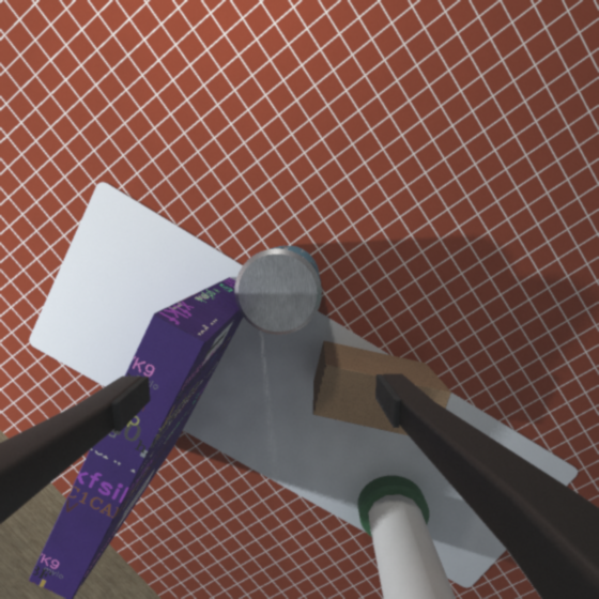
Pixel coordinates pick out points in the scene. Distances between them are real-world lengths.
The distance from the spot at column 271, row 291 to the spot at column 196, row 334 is 8.0 cm.
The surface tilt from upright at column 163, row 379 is 90°.
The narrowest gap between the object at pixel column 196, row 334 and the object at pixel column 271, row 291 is 0.5 cm.
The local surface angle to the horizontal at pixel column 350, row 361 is 90°.
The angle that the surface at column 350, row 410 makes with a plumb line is 90°.
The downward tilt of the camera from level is 78°.
